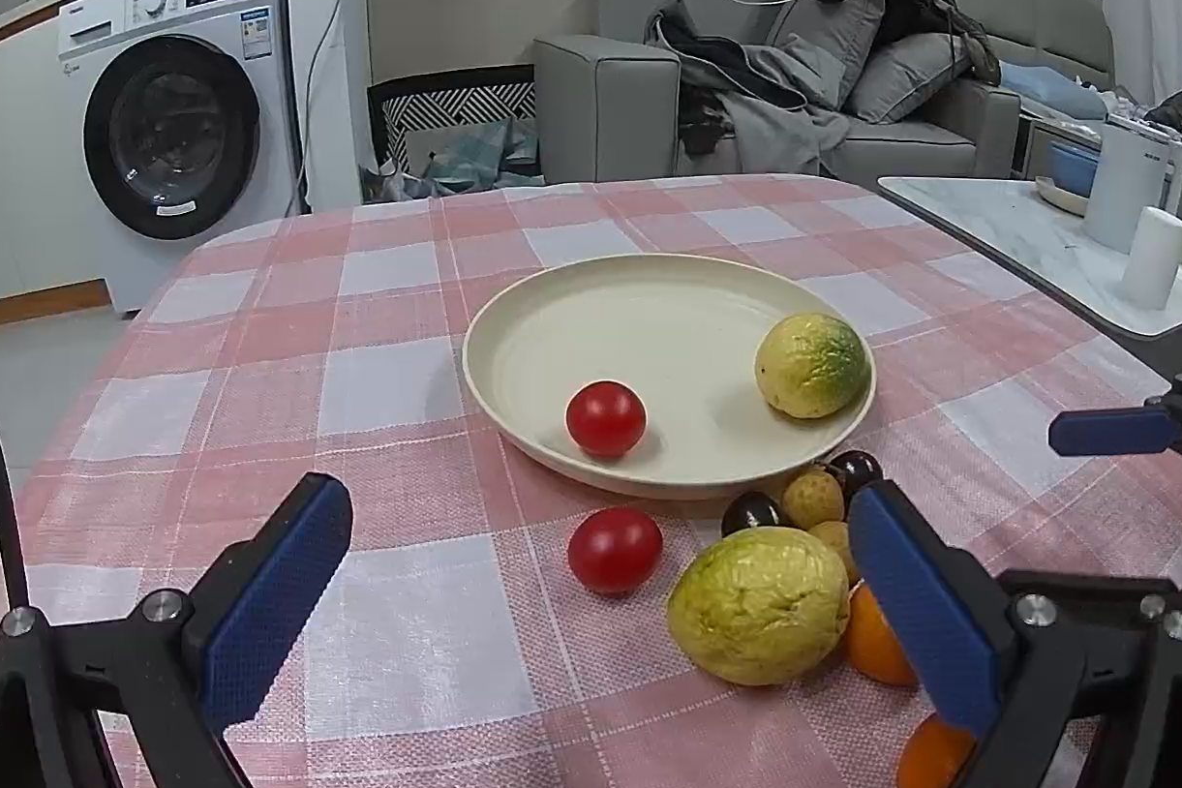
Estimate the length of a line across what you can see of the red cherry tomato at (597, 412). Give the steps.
Physical size ≈ 3.2 cm
Endpoints: (577, 392), (633, 448)
Apparent size = sqrt((633 - 577)^2 + (448 - 392)^2) = 79 px
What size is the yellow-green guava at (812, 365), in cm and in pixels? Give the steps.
Physical size ≈ 4.7 cm
Endpoints: (807, 313), (819, 420)
Apparent size = sqrt((819 - 807)^2 + (420 - 313)^2) = 108 px
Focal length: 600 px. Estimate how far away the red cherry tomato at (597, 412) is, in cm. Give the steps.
Depth = focal length * physical size / apparent size = 600 * 3.2 / 79 = 24.3 cm
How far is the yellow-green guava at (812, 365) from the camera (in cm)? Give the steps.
Depth = focal length * physical size / apparent size = 600 * 4.7 / 108 = 26.1 cm
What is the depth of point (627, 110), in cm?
116.4
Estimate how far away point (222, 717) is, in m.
0.053
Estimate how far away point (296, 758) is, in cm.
12.0
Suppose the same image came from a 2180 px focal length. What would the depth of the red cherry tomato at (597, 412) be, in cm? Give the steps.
Depth = focal length * physical size / apparent size = 2180 * 3.2 / 79 = 88.3 cm
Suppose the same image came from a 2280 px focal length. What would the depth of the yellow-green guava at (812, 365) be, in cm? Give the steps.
Depth = focal length * physical size / apparent size = 2280 * 4.7 / 108 = 99.2 cm
